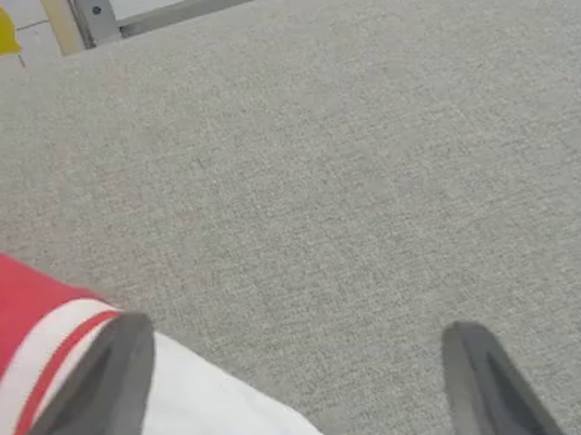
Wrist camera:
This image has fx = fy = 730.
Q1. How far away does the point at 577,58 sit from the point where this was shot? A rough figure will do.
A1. Around 34 cm.

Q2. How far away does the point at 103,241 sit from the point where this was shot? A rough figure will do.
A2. Around 26 cm.

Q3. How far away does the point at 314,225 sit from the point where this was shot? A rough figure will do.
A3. Around 26 cm.

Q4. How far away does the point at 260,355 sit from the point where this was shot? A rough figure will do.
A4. Around 22 cm.

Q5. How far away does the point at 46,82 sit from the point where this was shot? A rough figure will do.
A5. Around 37 cm.

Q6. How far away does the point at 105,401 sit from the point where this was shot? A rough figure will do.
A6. Around 9 cm.

